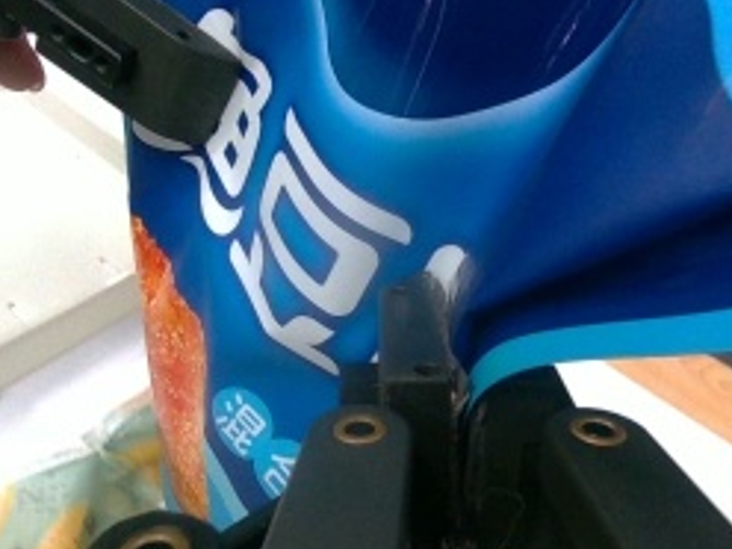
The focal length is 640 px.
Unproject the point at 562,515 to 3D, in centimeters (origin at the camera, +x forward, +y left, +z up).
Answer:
(6.6, -2.1, -2.5)

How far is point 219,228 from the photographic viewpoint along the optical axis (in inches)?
5.27

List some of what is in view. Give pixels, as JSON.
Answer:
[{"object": "bag", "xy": [461, 137]}]

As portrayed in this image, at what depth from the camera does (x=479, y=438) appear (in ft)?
0.262

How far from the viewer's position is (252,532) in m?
0.063

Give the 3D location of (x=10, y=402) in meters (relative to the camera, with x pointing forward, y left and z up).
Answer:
(0.348, 0.193, -0.070)

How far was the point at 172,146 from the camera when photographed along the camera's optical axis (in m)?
0.139

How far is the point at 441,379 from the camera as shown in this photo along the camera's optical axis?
0.076 metres

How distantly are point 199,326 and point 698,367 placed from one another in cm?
42.1

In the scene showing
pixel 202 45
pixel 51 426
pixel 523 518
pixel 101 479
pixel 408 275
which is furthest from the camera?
pixel 51 426

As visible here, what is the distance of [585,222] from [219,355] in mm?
93

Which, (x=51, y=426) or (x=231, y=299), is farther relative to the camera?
(x=51, y=426)

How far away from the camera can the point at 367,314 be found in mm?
108

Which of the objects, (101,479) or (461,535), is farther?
(101,479)

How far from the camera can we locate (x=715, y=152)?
0.063 meters

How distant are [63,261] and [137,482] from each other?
0.210m

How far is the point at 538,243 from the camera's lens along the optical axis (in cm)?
7.9
